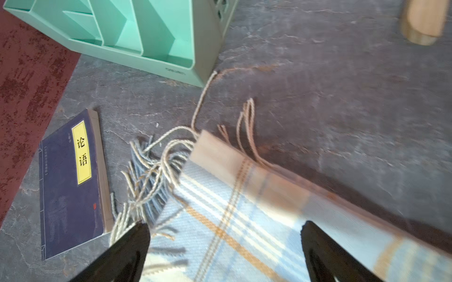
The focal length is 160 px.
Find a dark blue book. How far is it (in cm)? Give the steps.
Location: (70, 185)
Endpoints: (70, 119), (77, 246)
Size in pixels = √((77 − 70)² + (246 − 119)²) = 127 px
Physical size ≈ 18.6 cm
Depth = focal length × physical size / size in pixels = 160 × 18.6 / 127 = 23.4 cm
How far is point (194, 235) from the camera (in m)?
0.17
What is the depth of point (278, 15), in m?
0.22
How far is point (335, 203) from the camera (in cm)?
14.3
